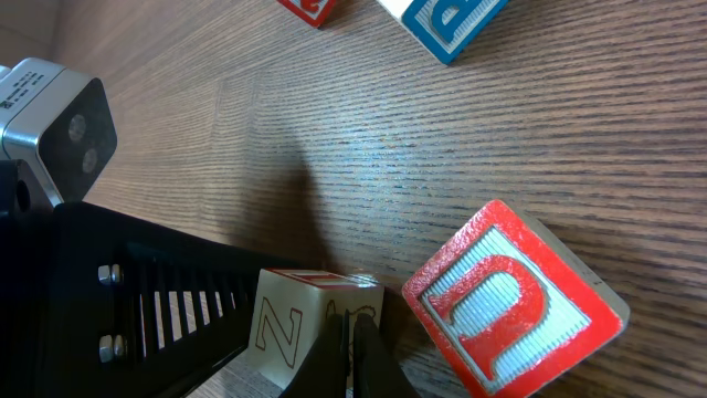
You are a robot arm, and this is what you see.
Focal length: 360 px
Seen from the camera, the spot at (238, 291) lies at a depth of 0.126 m.
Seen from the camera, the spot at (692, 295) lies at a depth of 0.072 m.
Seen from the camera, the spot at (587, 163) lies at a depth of 0.087 m.
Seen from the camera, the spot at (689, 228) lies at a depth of 0.074 m.
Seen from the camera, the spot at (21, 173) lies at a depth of 0.089 m.
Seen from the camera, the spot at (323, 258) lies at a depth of 0.137 m.
